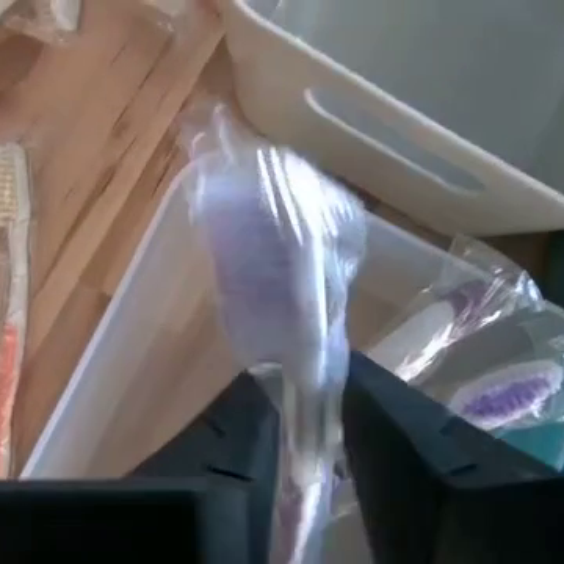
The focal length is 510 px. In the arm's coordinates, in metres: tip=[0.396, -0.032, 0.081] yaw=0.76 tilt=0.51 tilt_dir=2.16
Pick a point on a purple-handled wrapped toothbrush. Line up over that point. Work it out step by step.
Purple-handled wrapped toothbrush: pixel (273, 267)
Where the gripper would land: (315, 367)
Error right in the image ≈ -0.010 m
Error up in the image ≈ 0.020 m
Image right, in the arm's axes = (cos(yaw), sin(yaw)) = (cos(0.76), sin(0.76)) = (0.725, 0.689)
Image up, in the arm's axes = (-sin(yaw), cos(yaw)) = (-0.689, 0.725)
Move = error right · image right + error up · image up = -0.010 · (0.725, 0.689) + 0.020 · (-0.689, 0.725) = (-0.021, 0.008) m
Goal = tip + move = (0.396, -0.032) + (-0.021, 0.008) = (0.375, -0.024) m
Length of the move = √((-0.021)² + 0.008²) = 0.022 m
Lined up before the move (within 0.02 m)? 0.022 ≥ 0.02, so no
